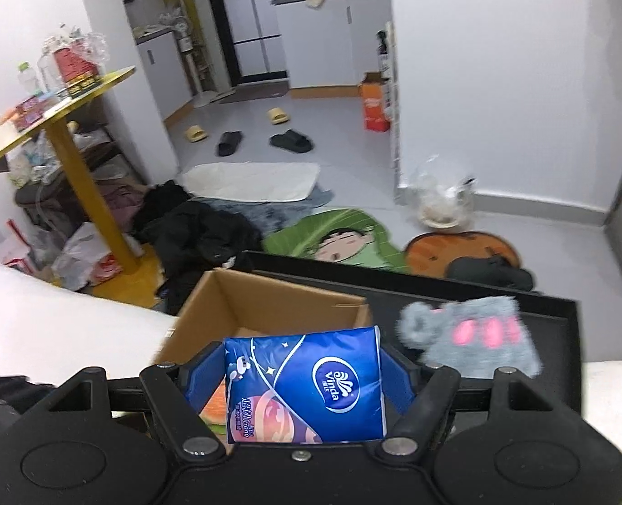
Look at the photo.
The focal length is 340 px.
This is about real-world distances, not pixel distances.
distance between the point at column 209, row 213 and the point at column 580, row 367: 40.0 inches.
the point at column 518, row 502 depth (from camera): 1.3 inches.
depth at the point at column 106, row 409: 2.6 inches.
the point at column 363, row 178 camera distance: 55.4 inches.
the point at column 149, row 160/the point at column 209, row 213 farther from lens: The point at column 149, row 160.
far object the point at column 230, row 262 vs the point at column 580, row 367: The point at column 230, row 262.
